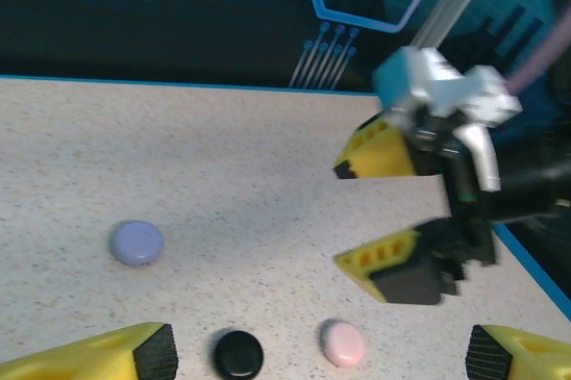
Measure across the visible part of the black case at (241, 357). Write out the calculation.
Actual size ≈ 4.7 cm
Opposite edges: (213, 357), (263, 357)
Size in pixels = 263 − 213 = 50 px
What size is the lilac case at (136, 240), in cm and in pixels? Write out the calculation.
Actual size ≈ 4.7 cm
Opposite edges: (136, 221), (136, 266)
Size in pixels = 266 − 221 = 45 px
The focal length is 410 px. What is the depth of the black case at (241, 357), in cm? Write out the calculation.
Distance from the camera = focal length × actual size / size in pixels = 410 × 4.7 / 50 = 38.5 cm
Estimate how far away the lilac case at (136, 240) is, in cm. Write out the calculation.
Distance from the camera = focal length × actual size / size in pixels = 410 × 4.7 / 45 = 42.8 cm
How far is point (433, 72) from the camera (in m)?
0.20
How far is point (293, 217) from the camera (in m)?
0.55
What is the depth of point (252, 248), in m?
0.49
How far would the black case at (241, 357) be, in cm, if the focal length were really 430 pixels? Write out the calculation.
Distance from the camera = focal length × actual size / size in pixels = 430 × 4.7 / 50 = 40.4 cm
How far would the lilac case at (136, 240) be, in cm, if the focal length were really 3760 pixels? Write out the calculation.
Distance from the camera = focal length × actual size / size in pixels = 3760 × 4.7 / 45 = 392.7 cm
